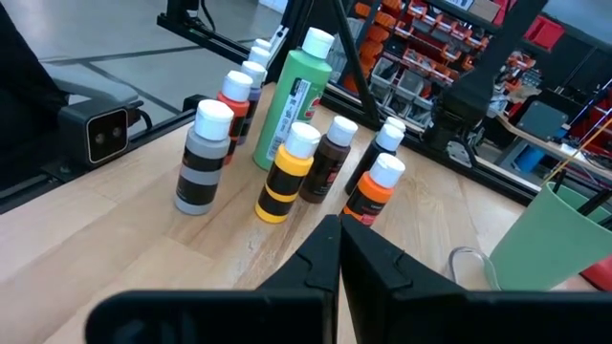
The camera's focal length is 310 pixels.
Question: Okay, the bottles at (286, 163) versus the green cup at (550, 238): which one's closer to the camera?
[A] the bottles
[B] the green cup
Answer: A

